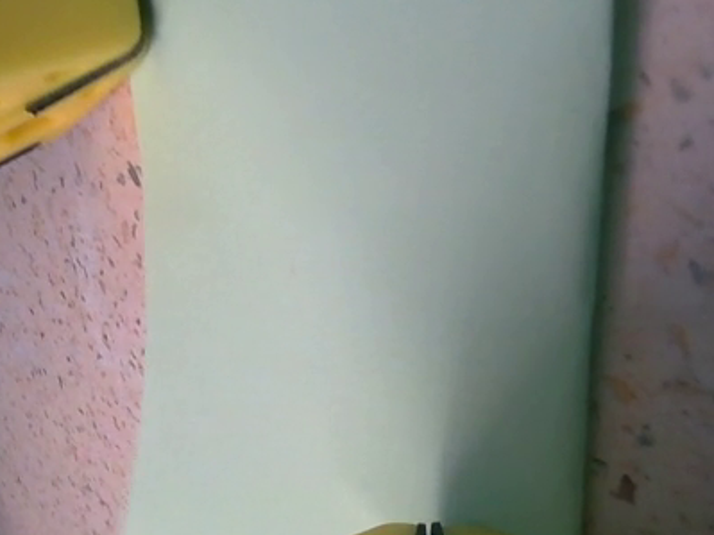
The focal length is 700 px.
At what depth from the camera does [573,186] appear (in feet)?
0.219

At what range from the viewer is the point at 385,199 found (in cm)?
8.6

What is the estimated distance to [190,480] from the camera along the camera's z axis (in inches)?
6.06

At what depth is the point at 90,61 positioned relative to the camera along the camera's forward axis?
110 mm

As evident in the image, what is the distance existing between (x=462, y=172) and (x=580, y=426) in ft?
0.100

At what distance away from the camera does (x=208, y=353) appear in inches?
5.15

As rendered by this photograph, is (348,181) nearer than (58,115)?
Yes

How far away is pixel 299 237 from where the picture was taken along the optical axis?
0.101 m

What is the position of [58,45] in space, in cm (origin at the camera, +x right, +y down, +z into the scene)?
(-4.2, -3.1, 10.4)

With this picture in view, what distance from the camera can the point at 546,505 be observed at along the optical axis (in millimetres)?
79

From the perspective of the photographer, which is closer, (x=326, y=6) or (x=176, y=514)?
(x=326, y=6)

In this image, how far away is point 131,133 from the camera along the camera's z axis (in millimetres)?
134

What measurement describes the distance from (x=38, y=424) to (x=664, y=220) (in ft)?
0.752

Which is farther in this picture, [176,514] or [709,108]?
[176,514]

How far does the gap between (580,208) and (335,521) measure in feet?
0.227

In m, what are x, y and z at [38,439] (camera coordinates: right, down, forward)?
(-0.108, 0.059, 0.246)

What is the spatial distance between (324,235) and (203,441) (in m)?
0.067
